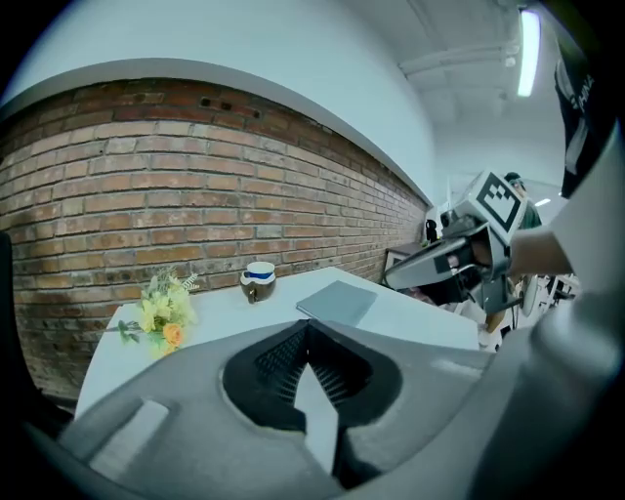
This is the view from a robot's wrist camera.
From the camera, how far is the notebook at [336, 303] in centimeters?
Roughly 38.5 cm from the viewpoint.

Camera distance of the spot at [375, 245] in centimeters?
Roughly 117.2 cm from the viewpoint.

What distance is the spot at [408, 270] from the camera at in centimeters?
About 14.9 cm from the camera.

How far into the scene is the spot at [222, 306], counting from the camera in centimeters?
About 33.1 cm.

